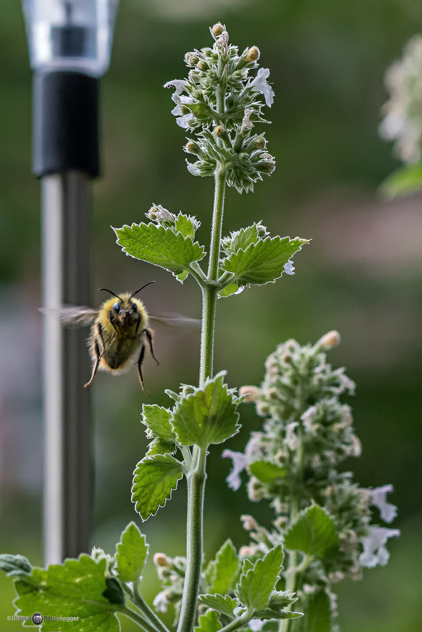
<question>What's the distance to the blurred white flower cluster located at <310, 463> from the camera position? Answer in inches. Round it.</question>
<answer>10 in</answer>
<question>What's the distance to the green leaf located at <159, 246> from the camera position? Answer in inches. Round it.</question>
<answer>8 in</answer>
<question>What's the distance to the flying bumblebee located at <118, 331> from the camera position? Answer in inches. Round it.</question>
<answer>10 in</answer>
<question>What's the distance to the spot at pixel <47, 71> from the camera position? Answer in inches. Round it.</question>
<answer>11 in</answer>
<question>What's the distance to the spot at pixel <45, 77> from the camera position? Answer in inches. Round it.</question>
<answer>11 in</answer>
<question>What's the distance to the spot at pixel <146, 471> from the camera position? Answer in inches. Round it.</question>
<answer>8 in</answer>
